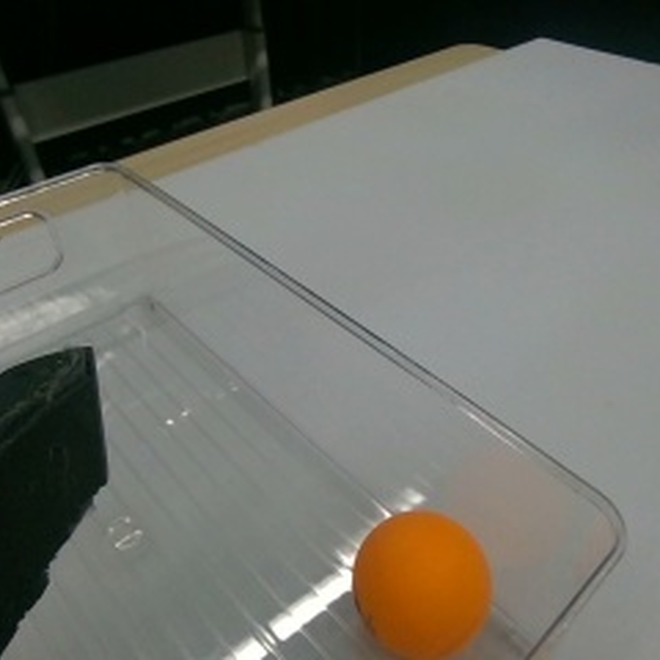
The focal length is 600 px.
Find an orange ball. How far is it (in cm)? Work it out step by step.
Pixel: (422, 584)
Endpoints: (353, 584), (490, 584)
Size in pixels = 490 − 353 = 137 px
True size ≈ 3.9 cm
Distance from the camera = focal length × true size ÷ size in pixels = 600 × 3.9 ÷ 137 = 17.1 cm
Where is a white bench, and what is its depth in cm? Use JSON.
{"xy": [611, 207], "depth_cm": 39.4}
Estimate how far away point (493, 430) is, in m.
0.153
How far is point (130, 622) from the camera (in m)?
0.195
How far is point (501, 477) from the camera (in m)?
0.159
